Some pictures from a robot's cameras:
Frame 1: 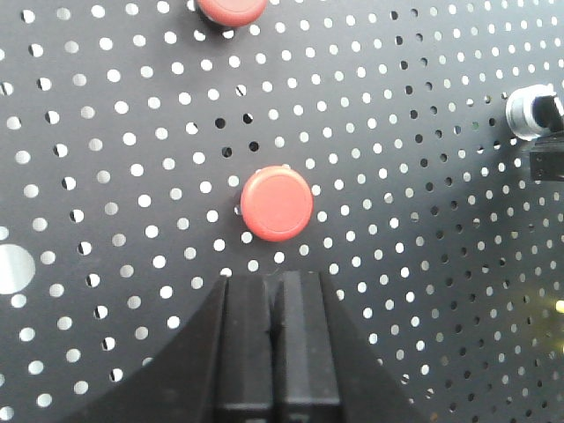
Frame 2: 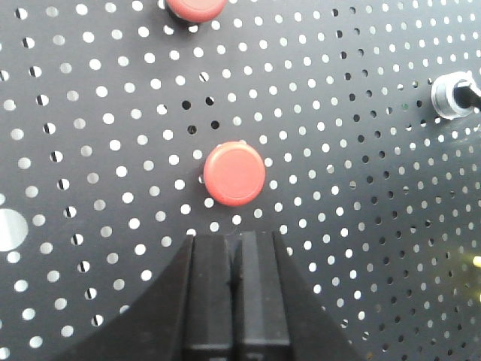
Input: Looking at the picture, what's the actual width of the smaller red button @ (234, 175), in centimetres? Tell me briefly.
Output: Close to 3.8 cm.
